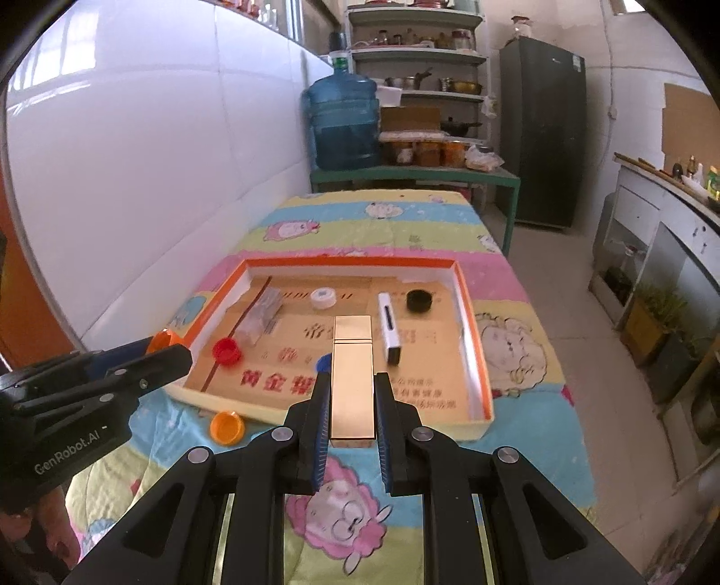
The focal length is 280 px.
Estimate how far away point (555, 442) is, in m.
0.170
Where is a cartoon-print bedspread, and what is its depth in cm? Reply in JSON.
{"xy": [405, 220], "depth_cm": 53.5}
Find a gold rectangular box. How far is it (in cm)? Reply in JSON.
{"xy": [352, 382], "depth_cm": 11.4}
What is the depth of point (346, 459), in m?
0.189
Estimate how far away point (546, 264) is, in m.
1.348
